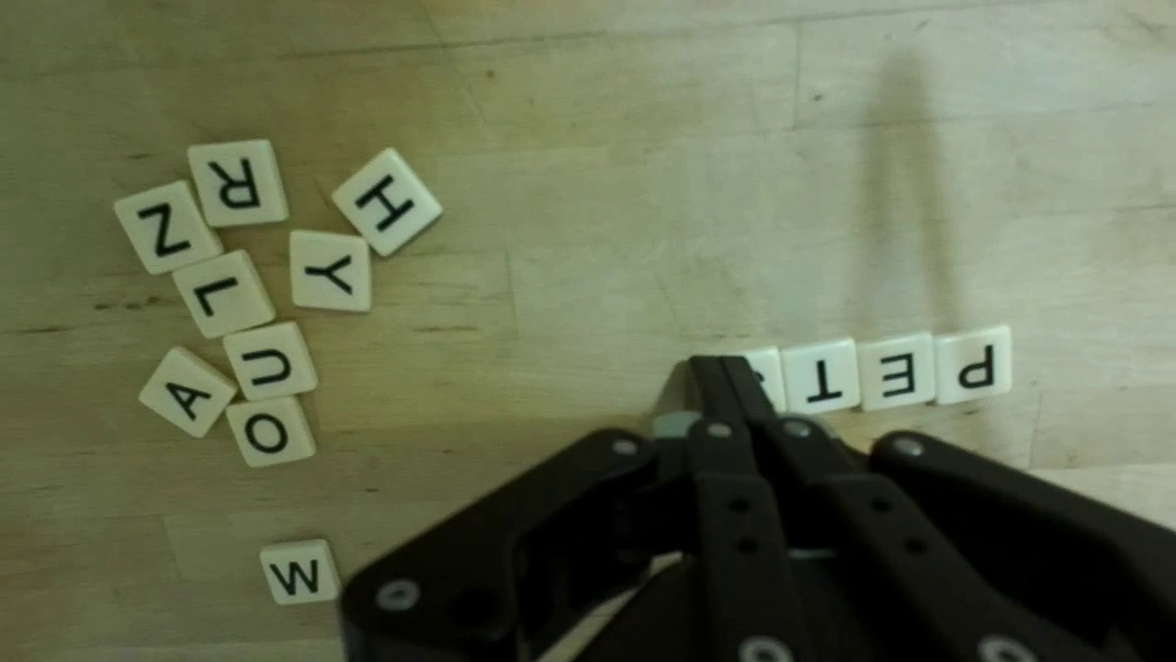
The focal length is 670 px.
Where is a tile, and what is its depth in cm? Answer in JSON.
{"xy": [234, 166], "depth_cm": 15.4}
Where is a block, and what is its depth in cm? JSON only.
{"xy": [386, 200], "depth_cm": 15.7}
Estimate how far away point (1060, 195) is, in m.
0.159
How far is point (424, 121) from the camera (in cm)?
15.5
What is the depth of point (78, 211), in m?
0.163
